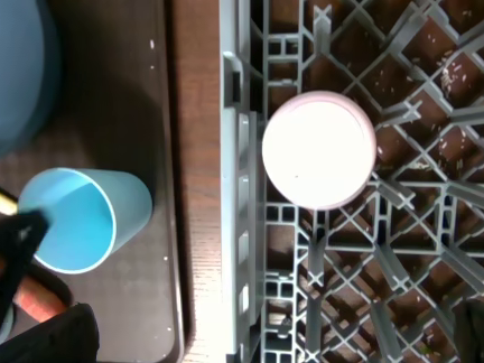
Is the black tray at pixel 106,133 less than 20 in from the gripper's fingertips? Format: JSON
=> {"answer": true}
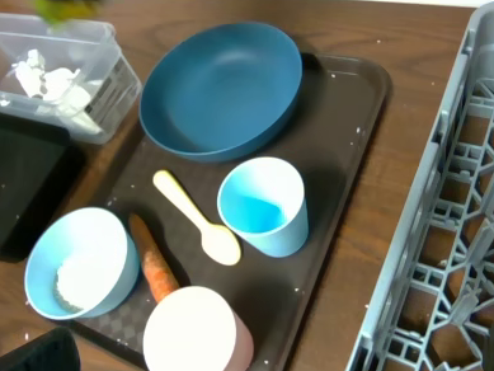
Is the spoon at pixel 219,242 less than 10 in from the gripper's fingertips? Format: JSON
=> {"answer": false}
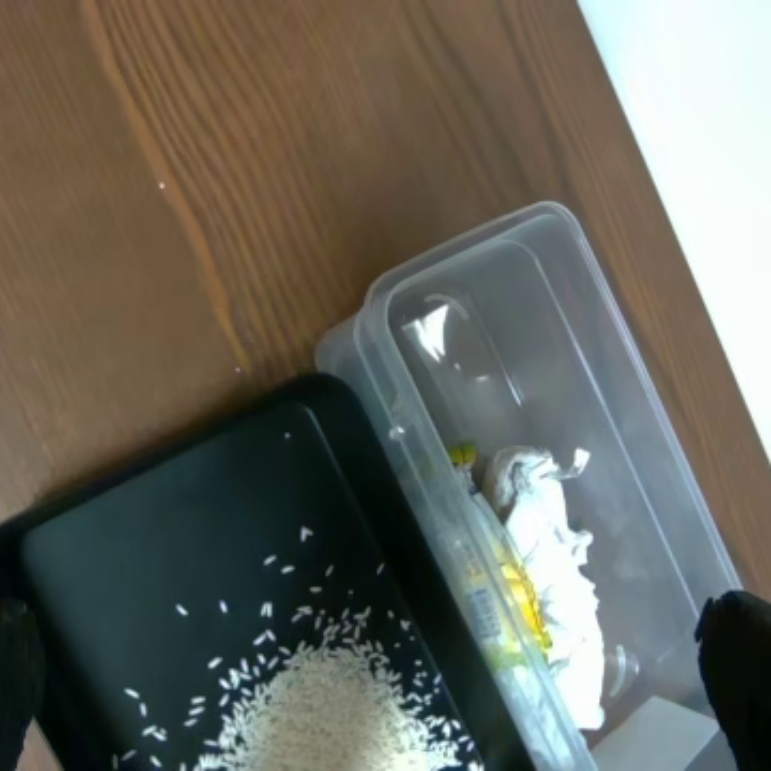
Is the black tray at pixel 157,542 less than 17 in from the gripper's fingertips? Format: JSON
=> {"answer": true}
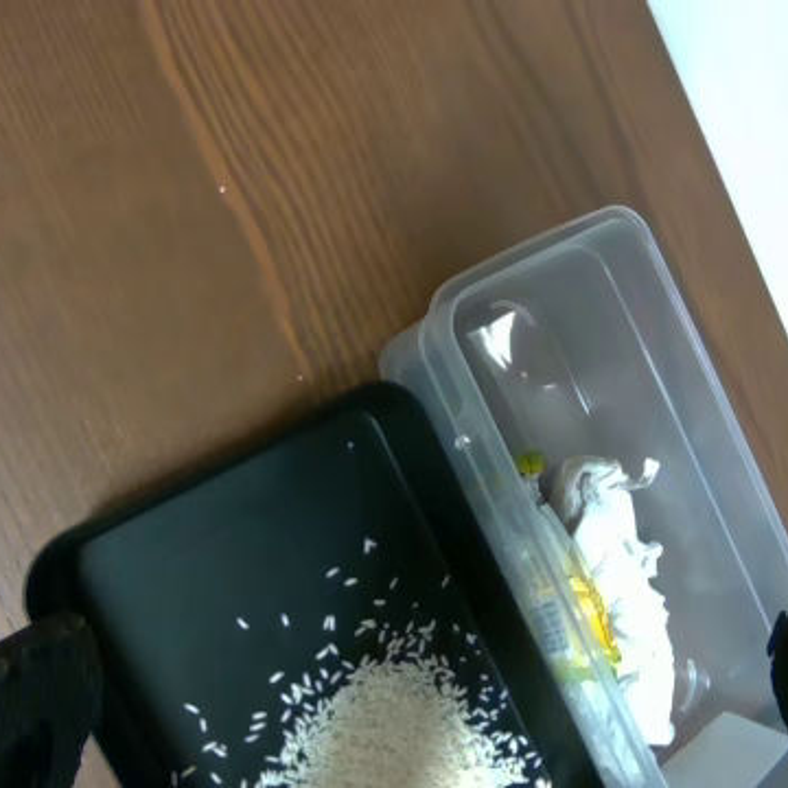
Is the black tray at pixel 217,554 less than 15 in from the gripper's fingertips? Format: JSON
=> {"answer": true}
